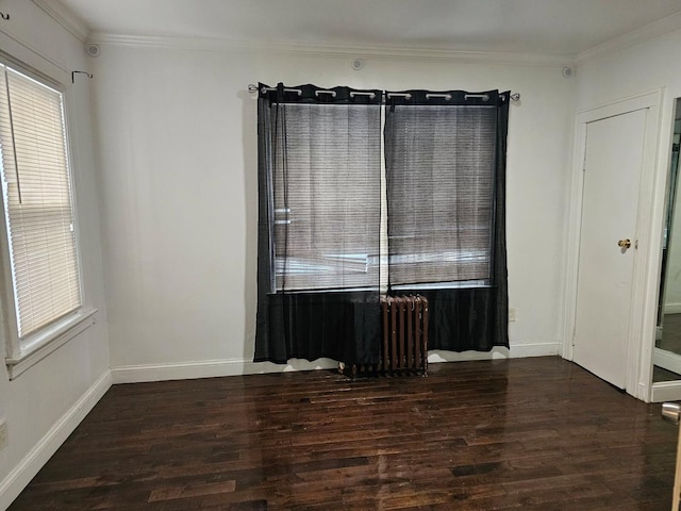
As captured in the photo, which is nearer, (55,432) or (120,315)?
(55,432)

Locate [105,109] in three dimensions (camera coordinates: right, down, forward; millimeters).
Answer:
(-1729, -1078, 3025)

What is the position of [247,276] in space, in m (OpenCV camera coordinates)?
(-0.76, 0.17, 3.33)

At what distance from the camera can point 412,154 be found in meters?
3.27

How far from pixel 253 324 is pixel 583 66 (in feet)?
11.5

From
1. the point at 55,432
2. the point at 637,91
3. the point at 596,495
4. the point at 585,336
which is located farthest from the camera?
the point at 585,336

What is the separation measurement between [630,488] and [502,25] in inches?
114

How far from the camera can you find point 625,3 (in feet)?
8.21

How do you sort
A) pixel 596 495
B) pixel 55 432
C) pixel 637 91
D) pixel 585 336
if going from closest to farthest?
pixel 596 495 → pixel 55 432 → pixel 637 91 → pixel 585 336

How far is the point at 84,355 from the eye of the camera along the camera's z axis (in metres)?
2.82

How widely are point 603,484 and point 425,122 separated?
2592mm

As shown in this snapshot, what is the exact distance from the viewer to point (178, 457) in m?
2.34

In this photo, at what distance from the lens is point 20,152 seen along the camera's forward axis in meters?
2.18

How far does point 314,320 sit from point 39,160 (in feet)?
6.89

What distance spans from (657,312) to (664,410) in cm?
243

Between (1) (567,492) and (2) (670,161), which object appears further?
(2) (670,161)

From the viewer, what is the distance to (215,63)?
3.11 meters

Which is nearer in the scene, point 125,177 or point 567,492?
point 567,492

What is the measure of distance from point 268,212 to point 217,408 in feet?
4.80

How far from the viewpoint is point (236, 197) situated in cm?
324

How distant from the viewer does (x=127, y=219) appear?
314 cm

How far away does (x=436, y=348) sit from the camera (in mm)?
3570

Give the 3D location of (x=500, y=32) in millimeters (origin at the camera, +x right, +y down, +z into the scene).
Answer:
(1159, -1614, 2973)
